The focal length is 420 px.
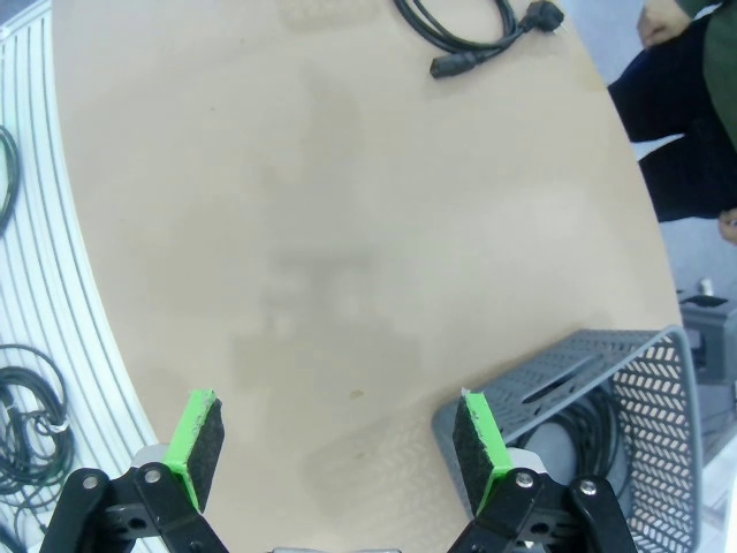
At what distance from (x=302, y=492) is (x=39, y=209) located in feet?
1.635

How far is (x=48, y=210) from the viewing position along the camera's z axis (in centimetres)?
44.3

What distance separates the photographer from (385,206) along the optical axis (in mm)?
369

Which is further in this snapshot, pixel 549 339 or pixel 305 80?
pixel 549 339

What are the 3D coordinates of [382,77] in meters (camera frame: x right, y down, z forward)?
(0.013, -0.201, 0.369)

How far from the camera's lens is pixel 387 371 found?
1.208ft

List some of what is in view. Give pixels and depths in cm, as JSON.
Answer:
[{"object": "plugs", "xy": [541, 17], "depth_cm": 37.1}]

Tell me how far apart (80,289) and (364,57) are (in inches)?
17.39

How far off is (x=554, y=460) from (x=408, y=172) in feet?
1.095

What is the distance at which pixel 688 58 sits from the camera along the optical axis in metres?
0.466

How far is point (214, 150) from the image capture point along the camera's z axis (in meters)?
0.346

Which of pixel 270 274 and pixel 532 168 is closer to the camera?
pixel 270 274

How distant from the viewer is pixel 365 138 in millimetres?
367

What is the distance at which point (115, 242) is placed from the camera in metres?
0.332

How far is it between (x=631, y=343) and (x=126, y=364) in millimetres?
439

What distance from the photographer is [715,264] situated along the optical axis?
1.471 m

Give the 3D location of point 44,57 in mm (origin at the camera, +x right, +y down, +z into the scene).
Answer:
(-476, -337, 409)
